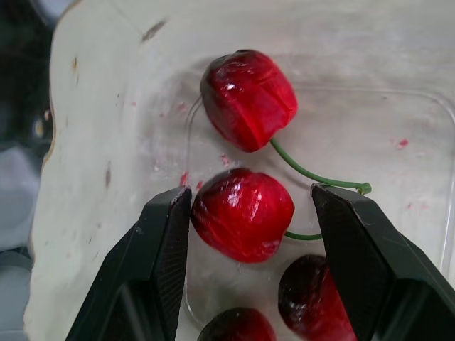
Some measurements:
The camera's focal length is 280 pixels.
Determine whether the cherries at (x=242, y=213) is narrower than 3 in.
Options: No | Yes
Answer: Yes
